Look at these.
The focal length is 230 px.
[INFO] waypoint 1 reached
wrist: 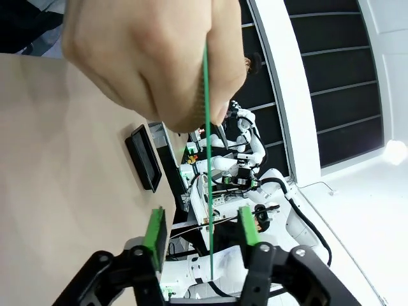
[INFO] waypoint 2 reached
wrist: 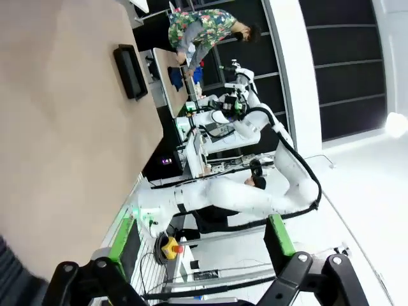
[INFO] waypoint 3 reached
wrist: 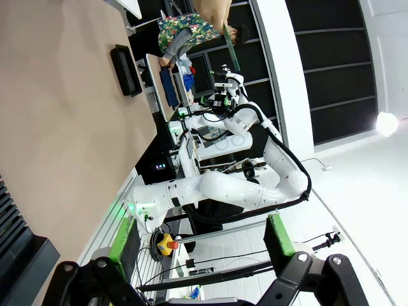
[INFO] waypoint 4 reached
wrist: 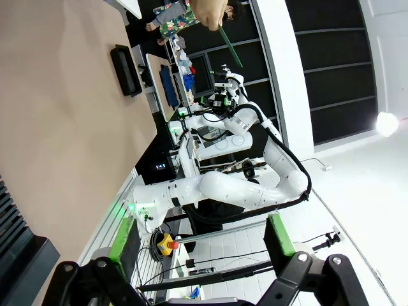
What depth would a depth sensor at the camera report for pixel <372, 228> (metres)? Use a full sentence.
Seen from the camera, pixel <372, 228> lies at a depth of 2.48 m.

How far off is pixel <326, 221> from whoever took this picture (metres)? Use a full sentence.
By my estimate, pixel <326, 221> is 2.96 m from the camera.

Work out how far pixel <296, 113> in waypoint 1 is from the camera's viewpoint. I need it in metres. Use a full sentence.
The camera is separated from pixel <296, 113> in waypoint 1 by 4.34 m.

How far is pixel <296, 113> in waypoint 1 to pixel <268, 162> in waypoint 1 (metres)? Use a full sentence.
As the crow flies, pixel <296, 113> in waypoint 1 to pixel <268, 162> in waypoint 1 is 1.23 m.

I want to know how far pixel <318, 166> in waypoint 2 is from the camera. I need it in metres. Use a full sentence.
From where the picture was taken, pixel <318, 166> in waypoint 2 is about 4.25 m away.

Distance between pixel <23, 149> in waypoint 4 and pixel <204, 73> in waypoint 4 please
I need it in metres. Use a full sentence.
The vector from pixel <23, 149> in waypoint 4 to pixel <204, 73> in waypoint 4 has a length of 4.52 m.

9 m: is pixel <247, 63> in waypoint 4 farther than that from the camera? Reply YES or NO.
NO

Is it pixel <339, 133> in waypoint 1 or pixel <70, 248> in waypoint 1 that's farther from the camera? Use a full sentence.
Comparing pixel <70, 248> in waypoint 1 and pixel <339, 133> in waypoint 1, the more distant object is pixel <339, 133> in waypoint 1.

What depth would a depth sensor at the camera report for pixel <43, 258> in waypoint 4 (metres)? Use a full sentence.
By my estimate, pixel <43, 258> in waypoint 4 is 0.20 m from the camera.

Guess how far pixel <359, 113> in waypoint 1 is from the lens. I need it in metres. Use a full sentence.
Pixel <359, 113> in waypoint 1 lies at roughly 4.49 m from the camera.

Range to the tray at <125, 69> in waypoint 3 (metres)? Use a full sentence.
The distance from the camera to the tray at <125, 69> in waypoint 3 is 0.74 m.

